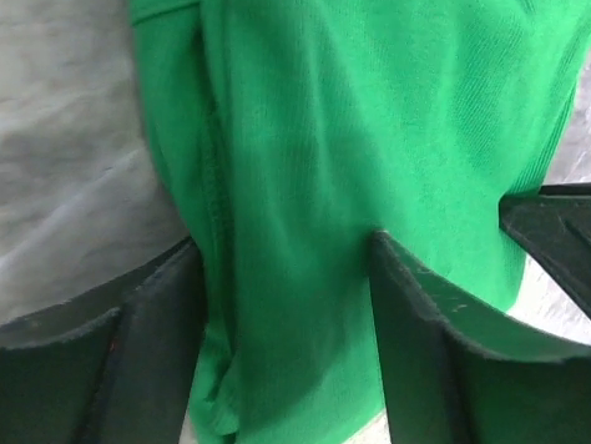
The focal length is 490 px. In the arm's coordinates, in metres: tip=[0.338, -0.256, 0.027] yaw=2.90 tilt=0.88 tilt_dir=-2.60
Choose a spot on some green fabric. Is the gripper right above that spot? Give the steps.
Green fabric: at (384, 79)
Where the gripper would land: (288, 239)
Error right in the image ≈ 0.027 m
Error up in the image ≈ 0.048 m
Image right, in the arm's axes = (cos(yaw), sin(yaw)) = (cos(2.90), sin(2.90)) = (-0.971, 0.239)
Image up, in the arm's axes = (-sin(yaw), cos(yaw)) = (-0.239, -0.971)
Move = error right * image right + error up * image up = 0.027 * (-0.971, 0.239) + 0.048 * (-0.239, -0.971) = (-0.038, -0.040) m
New position = tip + move = (0.338, -0.256) + (-0.038, -0.040) = (0.300, -0.296) m
Length of the move = sqrt((-0.038)^2 + (-0.040)^2) = 0.055 m
Lined up (within 0.02 m)? 0.055 >= 0.02, so no
